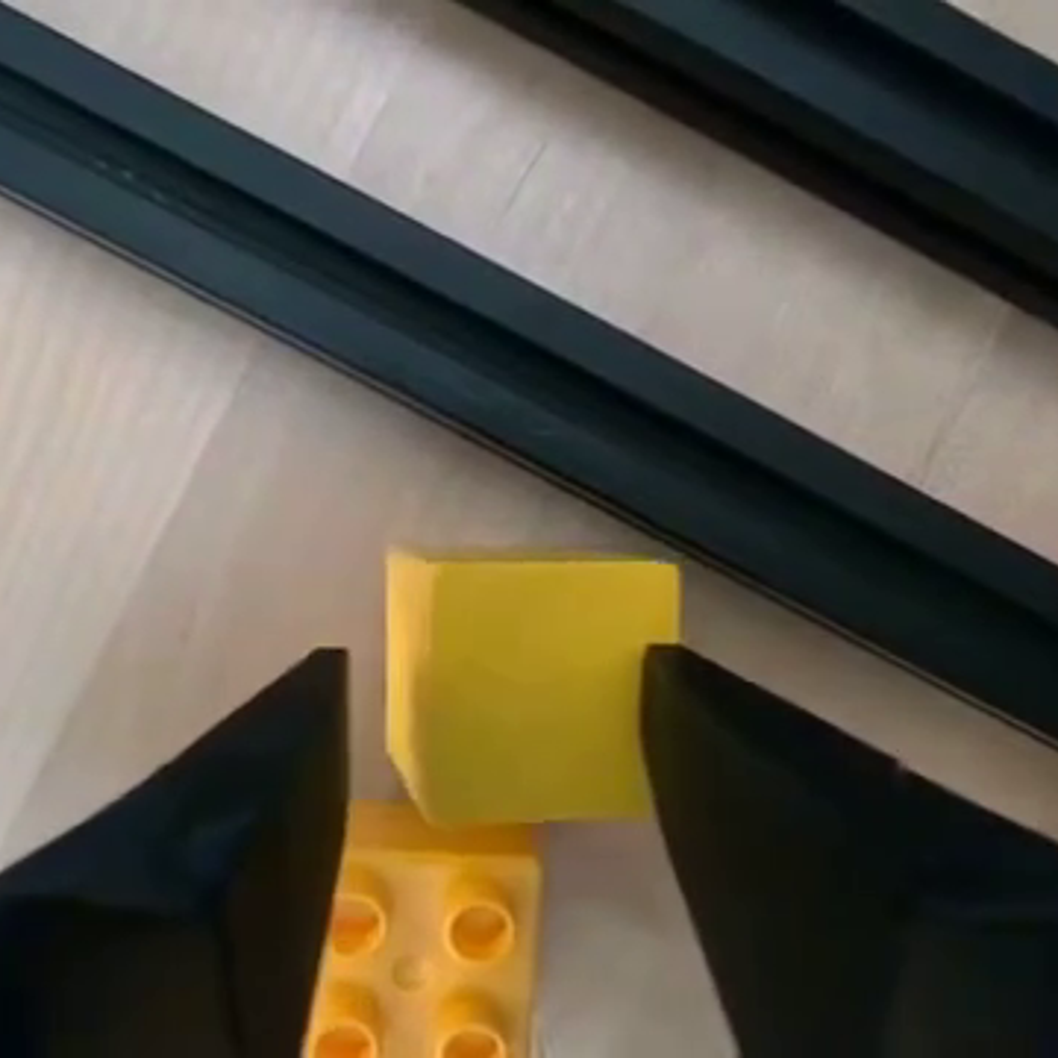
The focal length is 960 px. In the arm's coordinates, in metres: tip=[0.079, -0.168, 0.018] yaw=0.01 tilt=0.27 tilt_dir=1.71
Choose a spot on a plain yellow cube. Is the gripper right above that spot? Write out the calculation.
Plain yellow cube: pixel (533, 692)
Going straight down, the gripper lands at: (521, 693)
Offset right in the image ≈ 0.001 m
Offset up in the image ≈ 0.002 m
Image right, in the arm's axes = (cos(yaw), sin(yaw)) = (cos(0.01), sin(0.01)) = (1.000, 0.010)
Image up, in the arm's axes = (-sin(yaw), cos(yaw)) = (-0.010, 1.000)
Move = offset right × image right + offset up × image up = 0.001 × (1.000, 0.010) + 0.002 × (-0.010, 1.000) = (0.001, 0.002) m
New position = tip + move = (0.079, -0.168) + (0.001, 0.002) = (0.080, -0.166) m
Length of the move = √(0.001² + 0.002²) = 0.002 m
Lined up (within 0.02 m)? 0.002 < 0.02, so yes
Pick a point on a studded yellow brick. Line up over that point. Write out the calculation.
Studded yellow brick: pixel (424, 927)
Going straight down, the gripper lands at: (521, 693)
Offset right in the image ≈ -0.011 m
Offset up in the image ≈ -0.034 m
Image right, in the arm's axes = (cos(yaw), sin(yaw)) = (cos(0.01), sin(0.01)) = (1.000, 0.010)
Image up, in the arm's axes = (-sin(yaw), cos(yaw)) = (-0.010, 1.000)
Move = offset right × image right + offset up × image up = -0.011 × (1.000, 0.010) + (-0.034) × (-0.010, 1.000) = (-0.011, -0.034) m
New position = tip + move = (0.079, -0.168) + (-0.011, -0.034) = (0.068, -0.202) m
Length of the move = √((-0.011)² + (-0.034)²) = 0.036 m
Lined up to begin with (within 0.02 m)? 0.036 ≥ 0.02, so no
